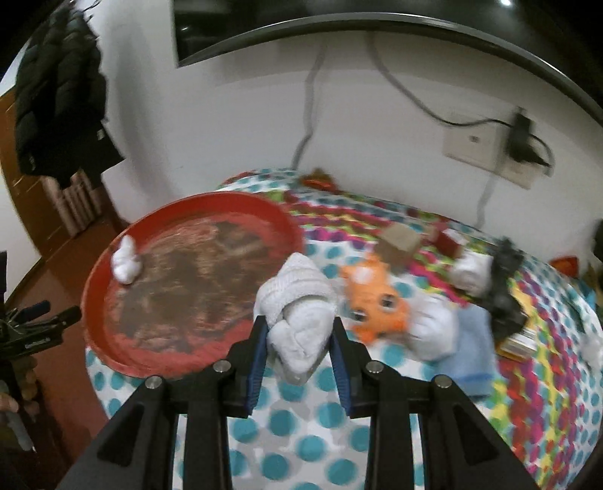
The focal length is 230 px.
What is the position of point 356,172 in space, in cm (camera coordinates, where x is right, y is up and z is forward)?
(11.4, 16.8, 41.1)

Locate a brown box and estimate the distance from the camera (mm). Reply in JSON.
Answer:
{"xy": [400, 245], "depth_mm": 249}

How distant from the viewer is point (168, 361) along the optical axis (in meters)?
0.200

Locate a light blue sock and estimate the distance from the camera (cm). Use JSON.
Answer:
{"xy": [467, 350], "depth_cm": 15.8}

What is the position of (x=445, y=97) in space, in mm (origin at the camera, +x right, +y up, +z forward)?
(227, 249, 232)

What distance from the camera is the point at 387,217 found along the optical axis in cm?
36.7

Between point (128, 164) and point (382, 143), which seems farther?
point (128, 164)

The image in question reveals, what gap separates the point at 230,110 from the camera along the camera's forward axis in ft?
1.475

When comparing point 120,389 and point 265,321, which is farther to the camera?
point 120,389

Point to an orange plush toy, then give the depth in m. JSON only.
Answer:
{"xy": [377, 297], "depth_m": 0.197}

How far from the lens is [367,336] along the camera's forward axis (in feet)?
0.668

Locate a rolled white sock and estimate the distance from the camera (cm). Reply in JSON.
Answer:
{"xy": [298, 301], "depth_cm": 11.2}

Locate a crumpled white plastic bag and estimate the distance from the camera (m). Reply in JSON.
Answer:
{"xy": [126, 260], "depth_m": 0.280}

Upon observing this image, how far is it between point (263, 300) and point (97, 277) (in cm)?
32.1

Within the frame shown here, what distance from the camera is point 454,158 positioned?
288 mm

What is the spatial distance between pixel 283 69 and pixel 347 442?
21.73 inches

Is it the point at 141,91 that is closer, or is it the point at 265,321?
the point at 265,321

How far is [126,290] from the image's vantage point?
275 mm

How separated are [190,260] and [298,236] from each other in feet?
0.542

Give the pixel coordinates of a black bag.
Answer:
[505, 286]

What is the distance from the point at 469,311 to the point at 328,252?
19.3cm

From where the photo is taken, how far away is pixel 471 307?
6.85 inches

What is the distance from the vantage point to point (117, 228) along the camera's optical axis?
905mm
